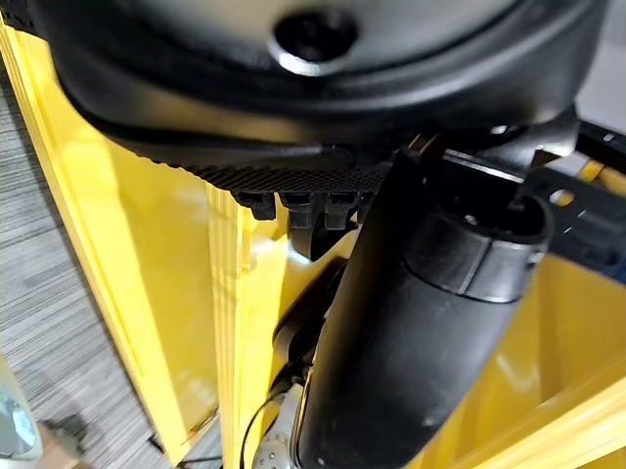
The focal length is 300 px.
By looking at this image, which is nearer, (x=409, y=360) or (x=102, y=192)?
(x=409, y=360)

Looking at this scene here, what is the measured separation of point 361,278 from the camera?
6.5 cm

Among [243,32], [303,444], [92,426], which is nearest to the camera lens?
[243,32]

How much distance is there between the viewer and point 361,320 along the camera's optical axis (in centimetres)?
6.5

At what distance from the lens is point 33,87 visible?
0.460 m

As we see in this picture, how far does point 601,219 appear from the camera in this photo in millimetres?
165

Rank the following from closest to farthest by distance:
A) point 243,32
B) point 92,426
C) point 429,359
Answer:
point 243,32, point 429,359, point 92,426

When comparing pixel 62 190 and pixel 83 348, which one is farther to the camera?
pixel 83 348

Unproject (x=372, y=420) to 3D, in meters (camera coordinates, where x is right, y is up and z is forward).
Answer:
(0.011, -0.044, 0.074)

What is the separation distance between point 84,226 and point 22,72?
28.9cm

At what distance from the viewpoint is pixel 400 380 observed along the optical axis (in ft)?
0.215

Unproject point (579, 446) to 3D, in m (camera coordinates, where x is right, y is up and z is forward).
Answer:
(0.241, -0.192, 0.282)

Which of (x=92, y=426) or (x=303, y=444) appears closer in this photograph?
(x=303, y=444)

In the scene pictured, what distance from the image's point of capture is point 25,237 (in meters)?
0.714

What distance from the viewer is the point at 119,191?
642 millimetres

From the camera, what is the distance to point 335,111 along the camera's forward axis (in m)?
0.046

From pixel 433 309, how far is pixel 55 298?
1.107m

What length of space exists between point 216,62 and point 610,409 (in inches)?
14.38

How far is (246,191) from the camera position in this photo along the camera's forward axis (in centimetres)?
11.3

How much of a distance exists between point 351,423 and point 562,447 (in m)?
0.345

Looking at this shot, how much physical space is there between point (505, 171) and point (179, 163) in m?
0.068

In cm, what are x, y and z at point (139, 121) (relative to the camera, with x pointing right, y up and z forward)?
(-3.3, 2.2, 5.2)

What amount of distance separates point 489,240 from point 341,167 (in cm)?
3.9
